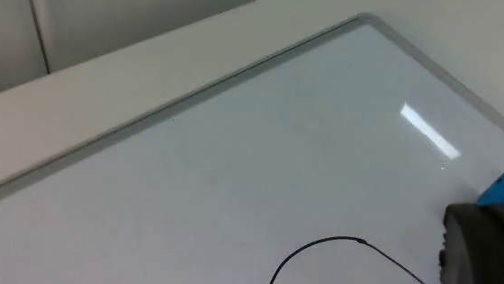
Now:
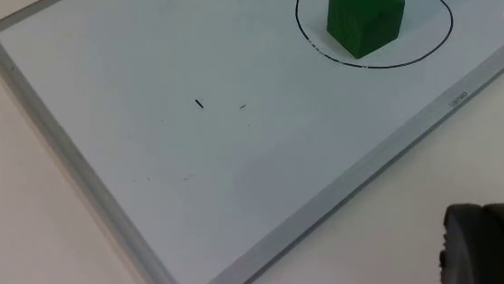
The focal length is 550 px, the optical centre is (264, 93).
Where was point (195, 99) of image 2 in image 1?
out of view
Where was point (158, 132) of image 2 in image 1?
out of view
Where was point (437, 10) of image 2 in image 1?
out of view
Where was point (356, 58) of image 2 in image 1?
out of view
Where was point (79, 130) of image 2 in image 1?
out of view
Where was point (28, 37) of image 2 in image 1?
out of view
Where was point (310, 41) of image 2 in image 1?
out of view
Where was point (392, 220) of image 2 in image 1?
out of view
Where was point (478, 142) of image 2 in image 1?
out of view
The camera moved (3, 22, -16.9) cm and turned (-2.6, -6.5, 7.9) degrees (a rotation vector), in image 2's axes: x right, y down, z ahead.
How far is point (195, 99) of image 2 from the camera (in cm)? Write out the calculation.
Same point in image 1: out of view, so can't triangulate
Depth: about 50.6 cm
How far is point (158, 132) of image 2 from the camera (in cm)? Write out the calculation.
Same point in image 1: out of view, so can't triangulate
Depth: about 48.5 cm
